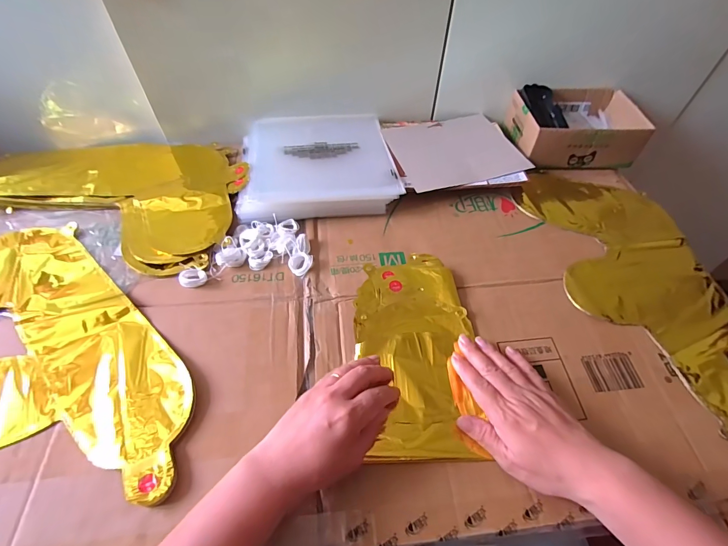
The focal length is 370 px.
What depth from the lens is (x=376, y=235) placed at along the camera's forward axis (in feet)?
1.70

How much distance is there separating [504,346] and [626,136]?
396 mm

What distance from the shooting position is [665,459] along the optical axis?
1.173 ft

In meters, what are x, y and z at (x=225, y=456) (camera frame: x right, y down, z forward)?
(-0.129, 0.171, 0.350)

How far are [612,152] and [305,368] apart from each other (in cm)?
57.8

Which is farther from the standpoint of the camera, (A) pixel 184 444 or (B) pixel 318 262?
(B) pixel 318 262

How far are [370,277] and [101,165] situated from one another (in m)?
0.48

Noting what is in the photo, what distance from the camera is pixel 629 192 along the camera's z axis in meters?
0.58

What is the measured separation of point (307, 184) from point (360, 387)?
1.036ft

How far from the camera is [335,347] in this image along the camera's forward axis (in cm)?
41.6

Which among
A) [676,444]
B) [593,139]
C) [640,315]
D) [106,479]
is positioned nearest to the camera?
[106,479]

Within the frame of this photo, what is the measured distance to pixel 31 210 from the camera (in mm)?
541

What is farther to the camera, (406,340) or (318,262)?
(318,262)

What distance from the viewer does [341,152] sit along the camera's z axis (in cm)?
59.3

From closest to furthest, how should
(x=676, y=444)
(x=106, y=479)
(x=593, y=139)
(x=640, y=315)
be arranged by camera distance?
(x=106, y=479), (x=676, y=444), (x=640, y=315), (x=593, y=139)

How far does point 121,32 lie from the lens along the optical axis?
51.3 cm

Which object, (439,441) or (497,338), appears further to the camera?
(497,338)

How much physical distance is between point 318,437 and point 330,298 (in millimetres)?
182

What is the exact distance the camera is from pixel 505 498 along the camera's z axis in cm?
33.7

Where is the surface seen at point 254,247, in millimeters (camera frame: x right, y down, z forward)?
(-143, -33, 486)

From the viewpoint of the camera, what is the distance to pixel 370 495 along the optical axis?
33.4cm

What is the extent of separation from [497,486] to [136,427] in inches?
13.44

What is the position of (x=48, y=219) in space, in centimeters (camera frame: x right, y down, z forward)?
(-44.8, -7.6, 53.3)
